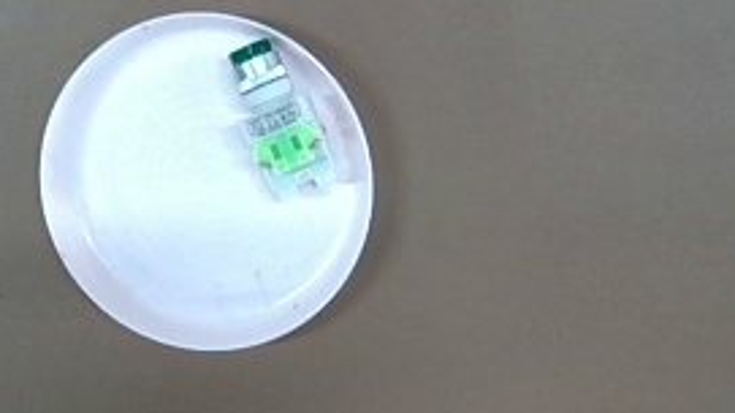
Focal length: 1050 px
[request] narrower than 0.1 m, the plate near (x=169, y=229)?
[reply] No
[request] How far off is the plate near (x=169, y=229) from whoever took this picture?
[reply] 0.591 m
